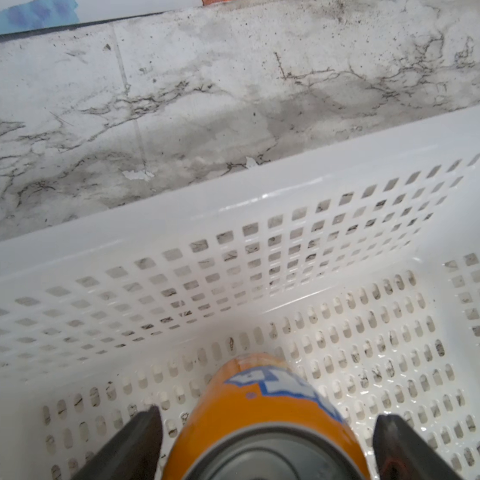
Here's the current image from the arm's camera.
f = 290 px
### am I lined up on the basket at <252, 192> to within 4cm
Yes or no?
no

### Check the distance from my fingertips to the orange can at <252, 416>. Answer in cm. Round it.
2cm

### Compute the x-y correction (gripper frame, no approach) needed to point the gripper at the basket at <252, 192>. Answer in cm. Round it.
1cm left, 6cm up

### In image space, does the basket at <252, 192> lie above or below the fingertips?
above

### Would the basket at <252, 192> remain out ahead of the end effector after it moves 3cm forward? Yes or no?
yes

